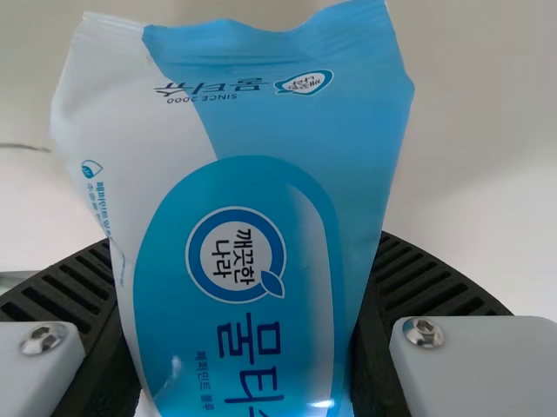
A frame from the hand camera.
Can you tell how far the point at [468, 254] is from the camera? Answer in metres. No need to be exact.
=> It's about 0.14 metres away.
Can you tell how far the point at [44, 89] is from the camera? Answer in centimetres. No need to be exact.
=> Close to 12 centimetres.
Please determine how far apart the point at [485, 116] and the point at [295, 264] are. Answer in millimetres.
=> Straight line: 99 millimetres.
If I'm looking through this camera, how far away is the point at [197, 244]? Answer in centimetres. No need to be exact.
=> That's 7 centimetres.
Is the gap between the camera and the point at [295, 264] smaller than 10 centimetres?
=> Yep
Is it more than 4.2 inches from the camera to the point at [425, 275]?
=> Nope
